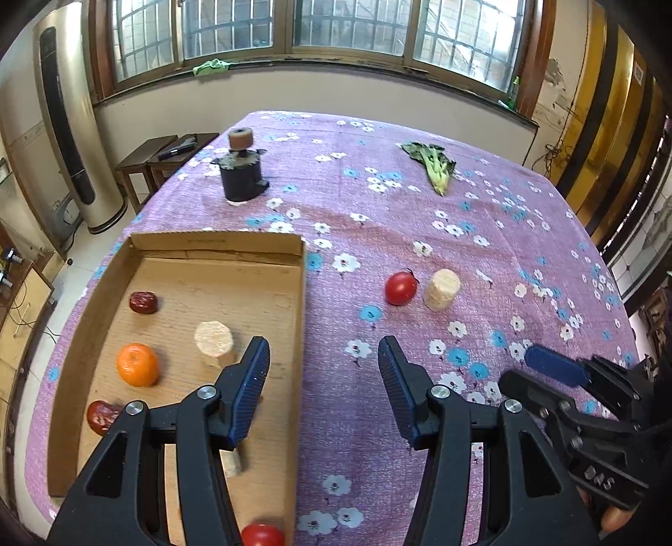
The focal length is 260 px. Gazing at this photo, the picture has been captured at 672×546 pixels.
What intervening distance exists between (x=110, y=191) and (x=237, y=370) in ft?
6.552

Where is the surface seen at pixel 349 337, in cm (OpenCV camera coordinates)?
(2.3, 5.3, 21.8)

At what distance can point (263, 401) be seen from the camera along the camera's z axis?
0.583 ft

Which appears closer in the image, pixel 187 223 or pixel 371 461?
pixel 371 461

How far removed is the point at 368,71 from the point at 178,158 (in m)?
0.992

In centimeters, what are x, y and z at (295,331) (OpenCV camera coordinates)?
(-2.3, 4.8, 21.7)

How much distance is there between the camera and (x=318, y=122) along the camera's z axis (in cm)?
54.4

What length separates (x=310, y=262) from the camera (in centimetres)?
27.0

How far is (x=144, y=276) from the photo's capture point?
23.7 cm

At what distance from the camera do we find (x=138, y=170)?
1.028 m

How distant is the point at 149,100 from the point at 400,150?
155.7 centimetres

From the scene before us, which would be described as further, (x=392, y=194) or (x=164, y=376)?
(x=392, y=194)

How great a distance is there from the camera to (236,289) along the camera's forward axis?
239 millimetres

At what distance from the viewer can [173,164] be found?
1011 mm

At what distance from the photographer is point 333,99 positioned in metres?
1.047

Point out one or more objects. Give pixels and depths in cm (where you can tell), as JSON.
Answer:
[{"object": "red tomato", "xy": [263, 535]}, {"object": "pale cream cylindrical fruit chunk", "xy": [214, 338], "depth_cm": 18.2}, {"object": "shallow brown cardboard box", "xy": [298, 302]}, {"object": "wrinkled dark red date", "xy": [142, 303], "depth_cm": 19.9}, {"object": "round orange mandarin", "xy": [137, 364], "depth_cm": 15.2}]

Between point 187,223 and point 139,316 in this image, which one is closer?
point 139,316

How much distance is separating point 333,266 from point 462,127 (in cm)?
127.3
